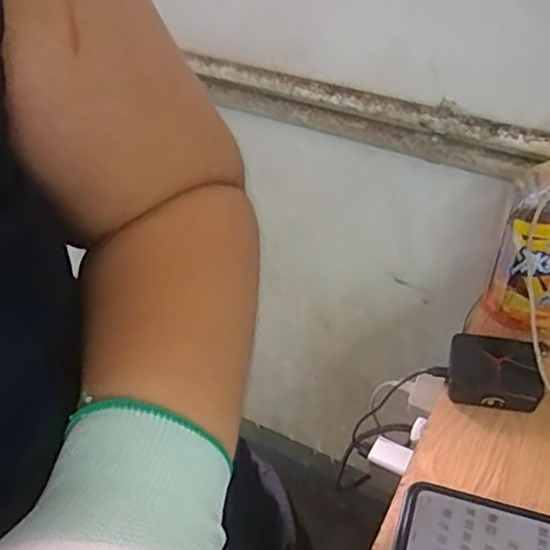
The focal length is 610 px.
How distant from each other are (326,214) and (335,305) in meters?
0.17

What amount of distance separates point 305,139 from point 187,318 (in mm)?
461

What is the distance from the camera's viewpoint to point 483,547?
1.369ft

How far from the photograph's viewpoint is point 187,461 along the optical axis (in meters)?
0.21

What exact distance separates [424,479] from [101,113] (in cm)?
35.4

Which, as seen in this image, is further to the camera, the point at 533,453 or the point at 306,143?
the point at 306,143

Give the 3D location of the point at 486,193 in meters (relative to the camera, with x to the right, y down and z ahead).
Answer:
(0.212, -0.082, 0.597)

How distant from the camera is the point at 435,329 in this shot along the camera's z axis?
2.560 feet

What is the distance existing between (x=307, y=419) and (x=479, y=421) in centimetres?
64.6

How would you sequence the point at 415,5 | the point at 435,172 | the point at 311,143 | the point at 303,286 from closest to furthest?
the point at 415,5 < the point at 435,172 < the point at 311,143 < the point at 303,286

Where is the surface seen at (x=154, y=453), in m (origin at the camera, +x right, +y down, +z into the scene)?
(-0.040, 0.059, 0.208)

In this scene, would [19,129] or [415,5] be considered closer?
[19,129]

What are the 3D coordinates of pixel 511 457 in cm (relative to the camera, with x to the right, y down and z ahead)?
(18.9, 14.5, 47.4)

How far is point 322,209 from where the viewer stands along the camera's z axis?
750 mm

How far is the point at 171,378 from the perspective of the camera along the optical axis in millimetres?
229

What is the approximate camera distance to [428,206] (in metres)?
0.66

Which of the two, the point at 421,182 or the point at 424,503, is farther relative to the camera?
the point at 421,182

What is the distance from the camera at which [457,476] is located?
46.5cm

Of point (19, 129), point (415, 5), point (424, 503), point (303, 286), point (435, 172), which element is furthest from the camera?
point (303, 286)

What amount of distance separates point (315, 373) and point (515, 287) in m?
0.53

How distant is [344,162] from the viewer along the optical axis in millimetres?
675

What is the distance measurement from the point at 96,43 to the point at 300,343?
0.76m

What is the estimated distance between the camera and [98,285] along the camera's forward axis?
0.28 m
